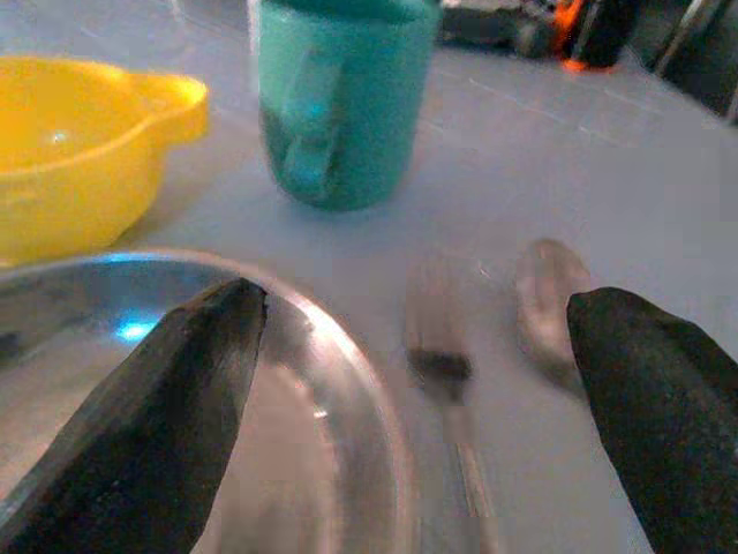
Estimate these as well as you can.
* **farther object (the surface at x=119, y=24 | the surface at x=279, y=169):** surface at x=119, y=24
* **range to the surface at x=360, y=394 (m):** 0.138
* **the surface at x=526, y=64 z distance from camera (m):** 0.471
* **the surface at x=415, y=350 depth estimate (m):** 0.178
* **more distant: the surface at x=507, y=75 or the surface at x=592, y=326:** surface at x=507, y=75
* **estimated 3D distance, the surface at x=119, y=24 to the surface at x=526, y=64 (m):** 0.384
